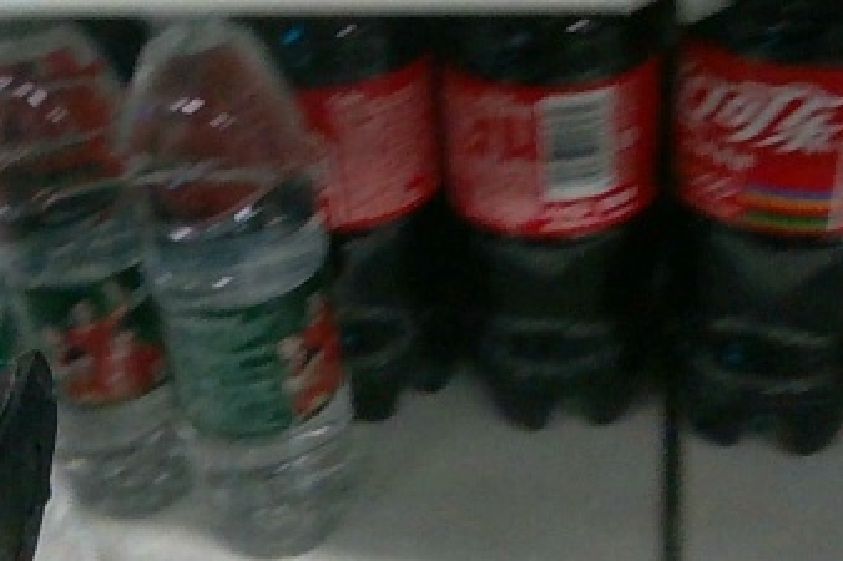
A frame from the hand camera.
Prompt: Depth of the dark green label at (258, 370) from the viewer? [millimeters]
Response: 320

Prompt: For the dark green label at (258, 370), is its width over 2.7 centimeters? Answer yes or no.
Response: Yes

